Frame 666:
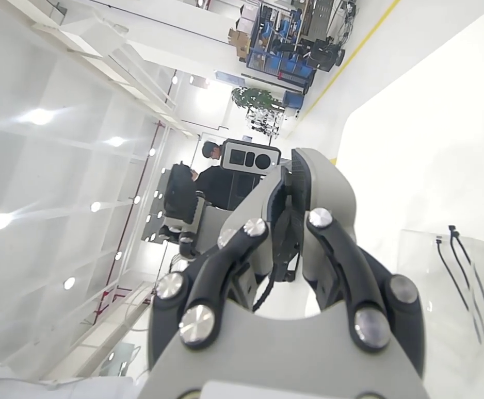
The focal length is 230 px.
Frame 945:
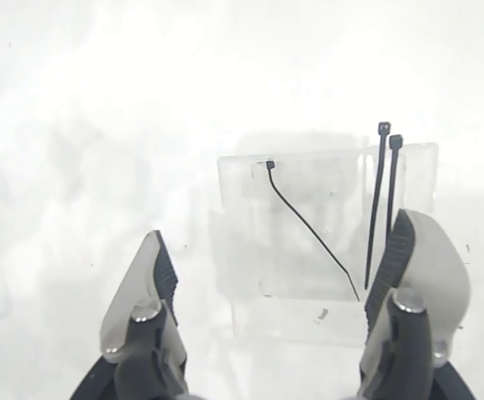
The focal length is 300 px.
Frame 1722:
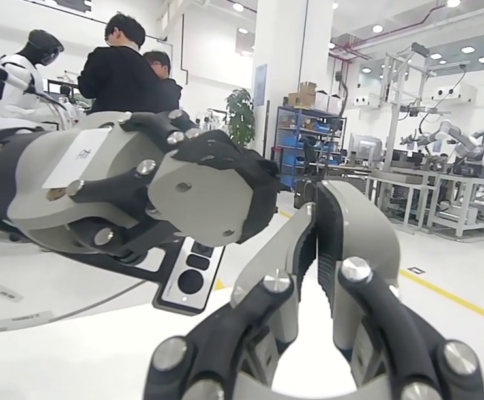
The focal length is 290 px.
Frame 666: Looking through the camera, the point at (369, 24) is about 2.14m away.
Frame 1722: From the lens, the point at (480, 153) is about 3.11m away.
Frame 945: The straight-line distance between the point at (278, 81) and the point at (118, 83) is 0.10m.
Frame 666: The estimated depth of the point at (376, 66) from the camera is 1.85m.
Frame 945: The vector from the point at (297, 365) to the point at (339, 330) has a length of 0.04m.
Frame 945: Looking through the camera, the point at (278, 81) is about 0.16m away.
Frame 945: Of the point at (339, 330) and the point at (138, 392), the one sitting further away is the point at (339, 330).
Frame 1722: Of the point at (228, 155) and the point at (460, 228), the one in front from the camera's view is the point at (228, 155).
